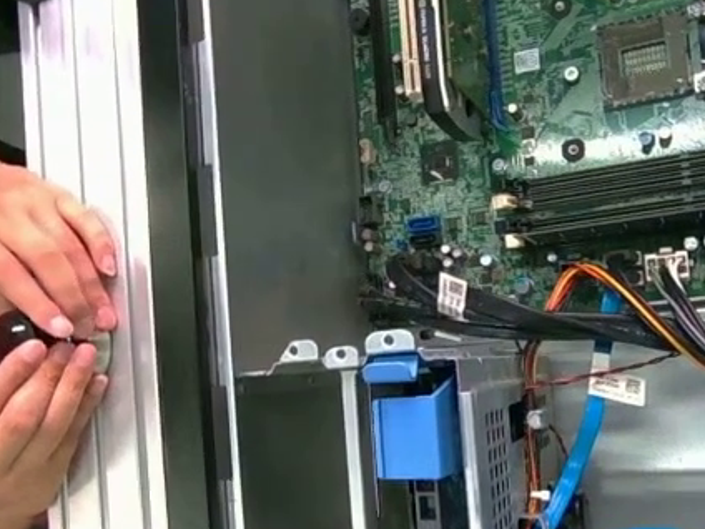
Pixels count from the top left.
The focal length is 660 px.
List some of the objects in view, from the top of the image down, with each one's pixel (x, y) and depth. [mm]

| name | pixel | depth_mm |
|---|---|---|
| black cable bundle | [486, 313] | 280 |
| blue plastic bracket | [389, 368] | 210 |

